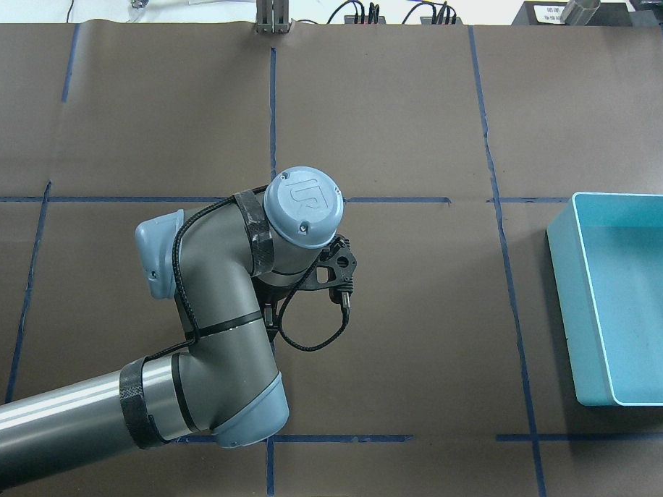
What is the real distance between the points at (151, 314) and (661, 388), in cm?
80.8
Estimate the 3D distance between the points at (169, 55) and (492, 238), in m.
0.713
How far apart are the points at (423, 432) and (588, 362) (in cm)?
26.3
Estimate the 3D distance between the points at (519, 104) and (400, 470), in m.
0.712
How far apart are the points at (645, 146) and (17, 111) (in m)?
1.179
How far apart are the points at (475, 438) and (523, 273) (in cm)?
28.7
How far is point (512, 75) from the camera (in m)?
0.994
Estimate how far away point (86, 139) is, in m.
0.936
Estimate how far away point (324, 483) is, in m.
0.737
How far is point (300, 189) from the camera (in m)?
0.467
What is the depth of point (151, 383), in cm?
44.9
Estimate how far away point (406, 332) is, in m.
0.818
